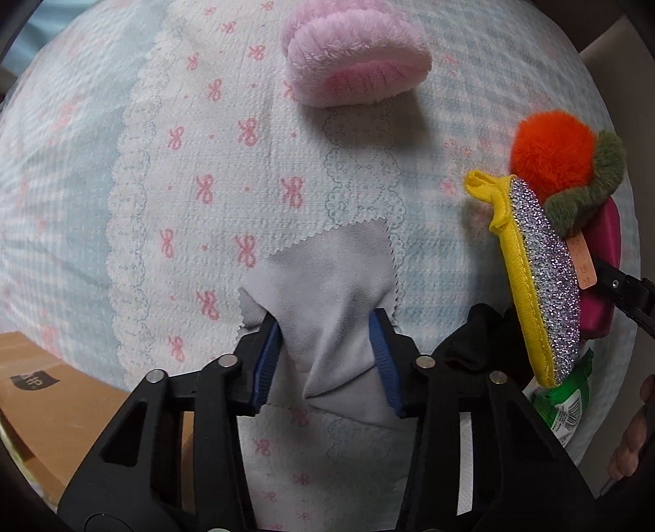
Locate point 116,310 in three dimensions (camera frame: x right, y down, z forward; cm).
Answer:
(-13.5, 3.9, 11.6)

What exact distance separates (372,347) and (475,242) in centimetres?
8.0

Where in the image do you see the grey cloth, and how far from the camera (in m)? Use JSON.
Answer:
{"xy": [327, 286], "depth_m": 0.116}

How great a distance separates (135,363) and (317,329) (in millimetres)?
126

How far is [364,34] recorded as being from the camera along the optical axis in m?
0.073

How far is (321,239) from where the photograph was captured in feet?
0.394

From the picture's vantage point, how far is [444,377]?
67 mm

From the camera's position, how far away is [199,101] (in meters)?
0.118

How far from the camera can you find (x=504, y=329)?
0.093 m

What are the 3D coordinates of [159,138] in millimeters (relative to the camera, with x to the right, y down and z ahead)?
(-102, -68, 117)

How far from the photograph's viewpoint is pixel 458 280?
0.122 m

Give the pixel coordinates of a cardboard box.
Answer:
[53, 409]

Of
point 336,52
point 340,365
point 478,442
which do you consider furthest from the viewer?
point 340,365

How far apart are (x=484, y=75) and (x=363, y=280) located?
0.174 metres

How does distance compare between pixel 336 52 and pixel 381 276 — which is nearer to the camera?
pixel 336 52

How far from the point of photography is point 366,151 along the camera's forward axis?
4.77 inches

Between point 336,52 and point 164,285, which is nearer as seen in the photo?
point 336,52

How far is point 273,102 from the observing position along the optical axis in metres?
0.119

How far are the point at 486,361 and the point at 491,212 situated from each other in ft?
0.271
